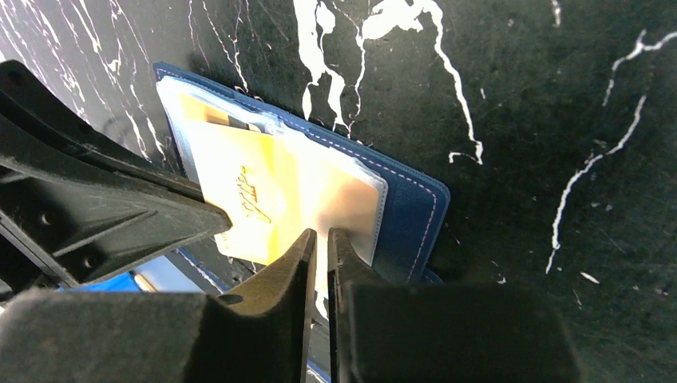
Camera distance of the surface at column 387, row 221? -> 12.9 centimeters
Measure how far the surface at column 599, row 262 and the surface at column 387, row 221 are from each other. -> 6.5 centimeters
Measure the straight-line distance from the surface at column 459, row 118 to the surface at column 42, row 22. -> 36.2 centimeters
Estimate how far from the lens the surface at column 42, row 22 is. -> 28.7 centimeters
